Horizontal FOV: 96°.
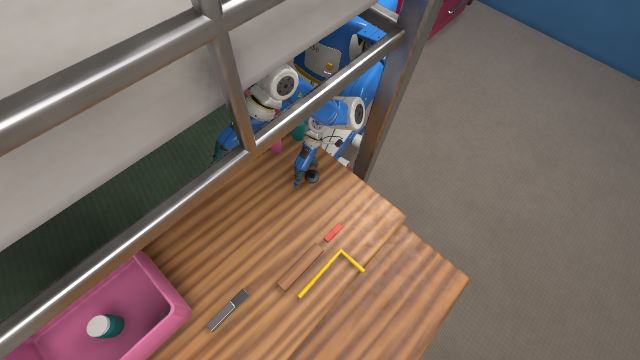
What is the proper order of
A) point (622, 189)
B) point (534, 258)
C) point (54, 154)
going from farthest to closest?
1. point (622, 189)
2. point (534, 258)
3. point (54, 154)

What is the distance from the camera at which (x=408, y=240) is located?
1.049m

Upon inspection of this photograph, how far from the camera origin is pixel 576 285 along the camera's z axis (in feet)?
5.575

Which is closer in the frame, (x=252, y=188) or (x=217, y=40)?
(x=217, y=40)

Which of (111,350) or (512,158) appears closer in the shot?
(111,350)

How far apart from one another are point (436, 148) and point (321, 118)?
5.345 ft

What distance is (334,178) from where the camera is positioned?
1113mm

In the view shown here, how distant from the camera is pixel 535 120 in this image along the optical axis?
229.0 centimetres

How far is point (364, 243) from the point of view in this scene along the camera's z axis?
1.000 meters

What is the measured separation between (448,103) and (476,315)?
5.103 ft

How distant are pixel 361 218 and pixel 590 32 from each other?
310.6 cm

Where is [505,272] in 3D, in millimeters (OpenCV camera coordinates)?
(1098, 547, 1714)

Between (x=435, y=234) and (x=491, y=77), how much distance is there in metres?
1.598

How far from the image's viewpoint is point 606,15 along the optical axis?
2.450 metres

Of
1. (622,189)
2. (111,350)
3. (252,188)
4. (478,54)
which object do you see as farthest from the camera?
(478,54)

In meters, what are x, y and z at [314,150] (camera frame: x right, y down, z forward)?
(-0.019, -0.102, 0.998)

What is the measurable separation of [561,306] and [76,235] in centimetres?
241.7

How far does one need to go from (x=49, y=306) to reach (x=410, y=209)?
1766mm

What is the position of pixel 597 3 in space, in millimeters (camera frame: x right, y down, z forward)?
(2340, -1488, 2441)

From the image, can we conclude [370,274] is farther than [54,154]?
Yes

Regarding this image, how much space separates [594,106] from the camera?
2.396 m

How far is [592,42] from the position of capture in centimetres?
262.0

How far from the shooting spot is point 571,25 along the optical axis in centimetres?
264.5
